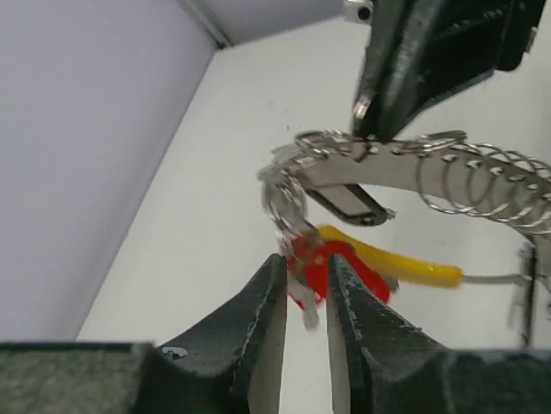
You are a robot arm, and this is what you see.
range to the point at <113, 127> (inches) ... 31
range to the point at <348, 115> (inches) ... 25
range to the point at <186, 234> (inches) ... 27
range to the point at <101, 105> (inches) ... 31
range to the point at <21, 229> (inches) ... 27
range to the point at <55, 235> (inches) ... 28
